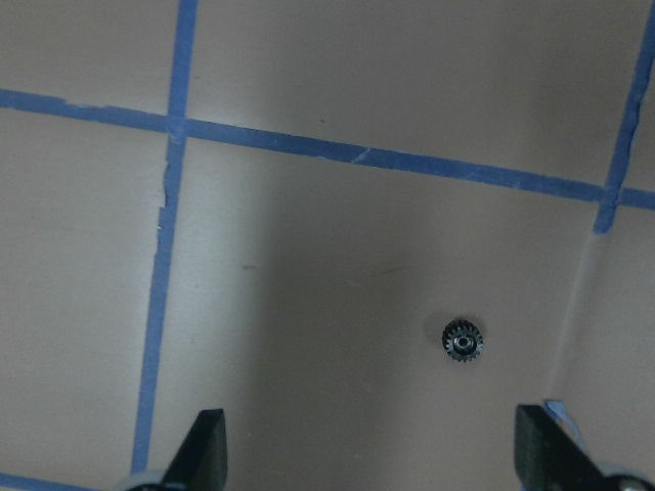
Operator: What's the z-distance of the spot at (603, 384) from the camera?
Robot: 0.279 m
Operator: If I'm looking through this camera, how far away is the spot at (129, 192)?
Robot: 0.269 m
Operator: Find the distance between the spot at (204, 157) and the camera.
Robot: 0.264 m
Operator: From this vantage point, how far off is the spot at (441, 181)?
Robot: 0.262 m
Operator: How far do you reckon the spot at (441, 181) is from the spot at (171, 368)?
Robot: 0.193 m
Operator: Give me the direct distance from the spot at (523, 374) to the spot at (129, 192).
Robot: 0.251 m
